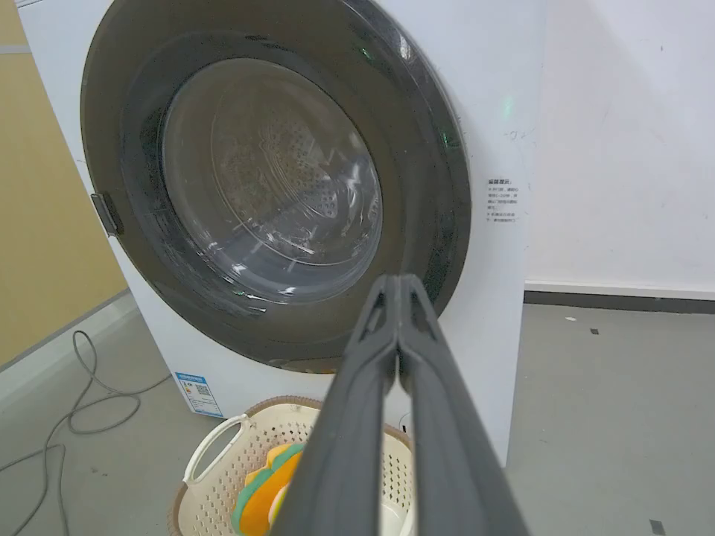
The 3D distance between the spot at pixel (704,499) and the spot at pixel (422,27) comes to 74 cm.
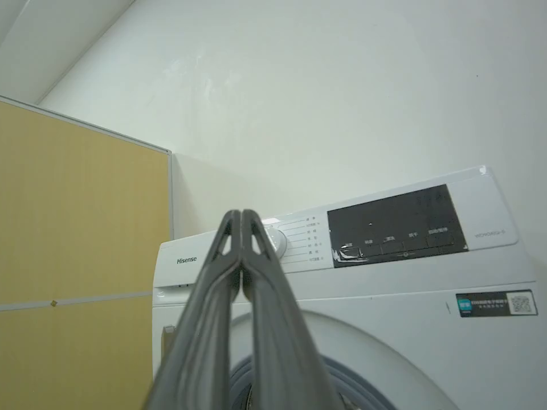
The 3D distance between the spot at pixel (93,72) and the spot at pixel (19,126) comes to 129 cm.
